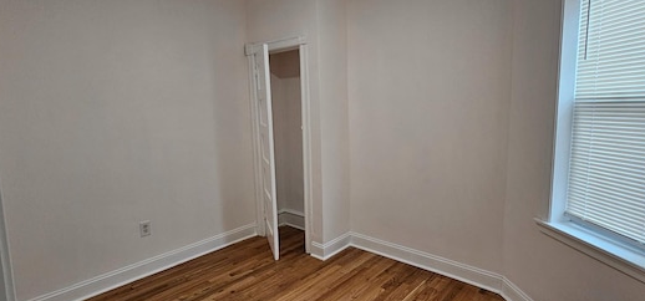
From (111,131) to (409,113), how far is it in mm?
2295

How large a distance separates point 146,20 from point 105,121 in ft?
2.78

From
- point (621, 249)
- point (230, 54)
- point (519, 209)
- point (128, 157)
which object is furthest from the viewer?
point (230, 54)

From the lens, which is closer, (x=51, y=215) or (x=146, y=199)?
(x=51, y=215)

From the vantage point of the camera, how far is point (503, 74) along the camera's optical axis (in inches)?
86.8

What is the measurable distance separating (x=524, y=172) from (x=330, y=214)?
165 cm

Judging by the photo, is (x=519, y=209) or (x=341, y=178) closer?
(x=519, y=209)

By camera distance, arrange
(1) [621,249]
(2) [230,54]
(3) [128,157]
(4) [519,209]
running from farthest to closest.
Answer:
(2) [230,54], (3) [128,157], (4) [519,209], (1) [621,249]

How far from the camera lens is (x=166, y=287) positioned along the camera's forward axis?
2.71 meters

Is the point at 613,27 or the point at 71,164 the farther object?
the point at 71,164

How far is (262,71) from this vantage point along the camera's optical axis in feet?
10.2

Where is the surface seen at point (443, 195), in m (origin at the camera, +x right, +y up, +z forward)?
(0.96, -0.36, 2.63)

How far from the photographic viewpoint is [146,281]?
9.26 feet

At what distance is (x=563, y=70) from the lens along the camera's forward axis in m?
1.78

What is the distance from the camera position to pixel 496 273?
94.4 inches

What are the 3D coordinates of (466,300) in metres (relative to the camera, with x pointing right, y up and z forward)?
(1.01, -1.05, 2.33)

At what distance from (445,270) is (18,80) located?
3.24 m

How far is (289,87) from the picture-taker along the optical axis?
12.6 ft

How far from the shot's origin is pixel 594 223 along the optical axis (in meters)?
1.73

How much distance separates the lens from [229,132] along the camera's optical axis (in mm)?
3373

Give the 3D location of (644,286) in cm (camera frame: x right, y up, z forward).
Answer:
(141, -59, 141)

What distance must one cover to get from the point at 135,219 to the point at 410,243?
2279 millimetres

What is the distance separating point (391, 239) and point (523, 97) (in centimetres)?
164
